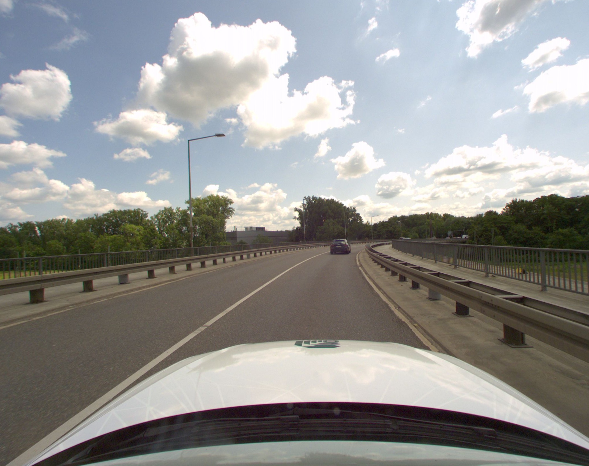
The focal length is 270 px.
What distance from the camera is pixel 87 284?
809cm

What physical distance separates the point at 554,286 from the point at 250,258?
59.2 ft

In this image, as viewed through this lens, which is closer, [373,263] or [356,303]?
[356,303]

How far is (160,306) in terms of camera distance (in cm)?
637

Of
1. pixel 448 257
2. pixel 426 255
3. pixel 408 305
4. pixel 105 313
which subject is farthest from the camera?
pixel 426 255

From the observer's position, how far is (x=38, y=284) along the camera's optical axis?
258 inches

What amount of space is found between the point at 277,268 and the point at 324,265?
2.77 m

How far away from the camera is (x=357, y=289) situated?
26.6ft

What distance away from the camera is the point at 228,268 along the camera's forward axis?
14.7 metres

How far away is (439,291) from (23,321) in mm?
7847

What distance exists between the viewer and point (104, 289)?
8410 millimetres

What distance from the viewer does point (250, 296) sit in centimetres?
740

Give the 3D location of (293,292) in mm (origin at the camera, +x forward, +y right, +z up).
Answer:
(7769, -1, -1687)

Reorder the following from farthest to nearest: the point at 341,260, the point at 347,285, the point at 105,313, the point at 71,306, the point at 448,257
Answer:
the point at 341,260 > the point at 448,257 > the point at 347,285 > the point at 71,306 > the point at 105,313

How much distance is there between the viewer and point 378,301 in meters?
6.42

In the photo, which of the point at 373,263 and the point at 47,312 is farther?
the point at 373,263

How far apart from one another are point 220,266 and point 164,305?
8.72 metres

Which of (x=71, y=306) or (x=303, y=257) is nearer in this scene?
(x=71, y=306)

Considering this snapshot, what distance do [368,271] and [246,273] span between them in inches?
216

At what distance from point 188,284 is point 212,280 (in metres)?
0.86

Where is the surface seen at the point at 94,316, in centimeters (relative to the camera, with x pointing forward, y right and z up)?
(583, -407, -168)

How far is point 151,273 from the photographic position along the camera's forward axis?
12743 mm

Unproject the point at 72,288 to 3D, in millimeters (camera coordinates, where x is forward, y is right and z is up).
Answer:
(8945, -6860, -1728)
